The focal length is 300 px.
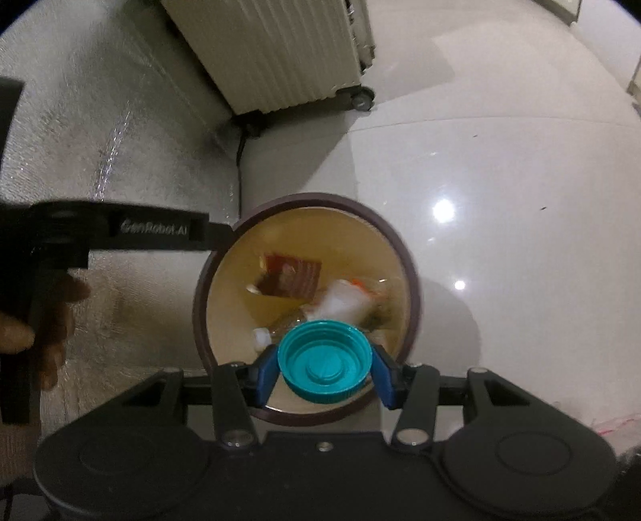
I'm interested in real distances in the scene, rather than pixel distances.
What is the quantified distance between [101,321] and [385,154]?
63.5cm

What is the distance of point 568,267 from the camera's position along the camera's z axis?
0.459 metres

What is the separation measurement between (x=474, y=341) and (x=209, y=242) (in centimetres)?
48.3

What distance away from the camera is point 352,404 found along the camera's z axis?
25.9 centimetres

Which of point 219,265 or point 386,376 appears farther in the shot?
point 219,265

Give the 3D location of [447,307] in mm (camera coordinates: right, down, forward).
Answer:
(217, 52, 508)

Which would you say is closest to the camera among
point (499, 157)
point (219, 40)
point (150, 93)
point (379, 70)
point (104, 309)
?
point (104, 309)

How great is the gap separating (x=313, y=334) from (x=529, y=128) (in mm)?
791

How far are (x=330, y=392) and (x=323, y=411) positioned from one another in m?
0.161

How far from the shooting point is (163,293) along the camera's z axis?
0.405 m

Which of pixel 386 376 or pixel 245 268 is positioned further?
pixel 245 268

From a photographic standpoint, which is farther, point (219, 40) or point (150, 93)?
point (219, 40)

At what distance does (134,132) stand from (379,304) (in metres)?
0.453

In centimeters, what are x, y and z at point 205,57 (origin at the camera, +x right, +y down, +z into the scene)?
(-27.6, -49.9, 49.7)

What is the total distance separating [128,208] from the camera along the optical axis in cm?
9.7

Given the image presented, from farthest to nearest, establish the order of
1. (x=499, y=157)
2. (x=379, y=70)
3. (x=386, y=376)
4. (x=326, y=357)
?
(x=379, y=70), (x=499, y=157), (x=326, y=357), (x=386, y=376)

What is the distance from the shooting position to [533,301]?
0.465 meters

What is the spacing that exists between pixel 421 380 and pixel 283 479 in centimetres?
5.6

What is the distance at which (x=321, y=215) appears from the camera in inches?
13.48

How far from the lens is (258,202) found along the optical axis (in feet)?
2.227

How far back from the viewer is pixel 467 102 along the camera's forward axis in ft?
2.077

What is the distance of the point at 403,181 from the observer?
0.606m

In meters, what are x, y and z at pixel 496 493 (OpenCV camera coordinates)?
(0.029, 0.037, 0.035)
